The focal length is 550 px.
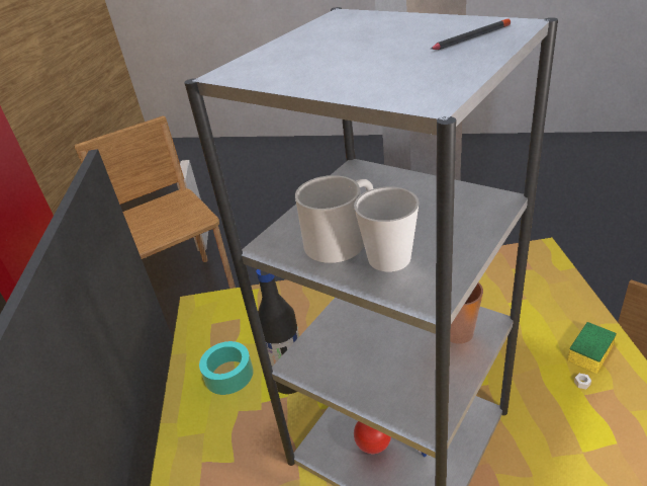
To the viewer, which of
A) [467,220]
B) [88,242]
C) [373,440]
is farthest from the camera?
[88,242]

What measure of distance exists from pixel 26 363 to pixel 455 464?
707 millimetres

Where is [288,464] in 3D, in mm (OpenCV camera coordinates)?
(-64, 405, 1013)

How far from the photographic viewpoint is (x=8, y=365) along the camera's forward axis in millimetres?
744

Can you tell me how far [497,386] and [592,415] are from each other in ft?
0.574

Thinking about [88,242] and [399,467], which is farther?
[88,242]

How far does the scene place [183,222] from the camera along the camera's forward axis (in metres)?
2.559

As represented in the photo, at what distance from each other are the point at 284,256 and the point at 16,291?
41.6cm

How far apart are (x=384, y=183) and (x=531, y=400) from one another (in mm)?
550

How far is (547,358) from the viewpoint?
44.81 inches

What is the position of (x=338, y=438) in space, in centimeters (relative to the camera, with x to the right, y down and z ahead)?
(2.8, 36.5, 102.9)

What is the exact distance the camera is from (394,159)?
8.526 feet

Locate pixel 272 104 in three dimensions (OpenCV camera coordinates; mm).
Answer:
(-50, -137, 547)

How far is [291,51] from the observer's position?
64.2 cm

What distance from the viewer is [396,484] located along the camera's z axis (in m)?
0.944

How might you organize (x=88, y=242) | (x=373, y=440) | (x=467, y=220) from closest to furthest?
(x=467, y=220) < (x=373, y=440) < (x=88, y=242)

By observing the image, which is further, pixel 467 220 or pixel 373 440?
pixel 373 440

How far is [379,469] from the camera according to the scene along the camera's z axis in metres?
0.970

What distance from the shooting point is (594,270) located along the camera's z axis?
264.2 centimetres

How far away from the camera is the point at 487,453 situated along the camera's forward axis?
986mm

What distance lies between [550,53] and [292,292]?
2.967ft

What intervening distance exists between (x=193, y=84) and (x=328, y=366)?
47.8cm
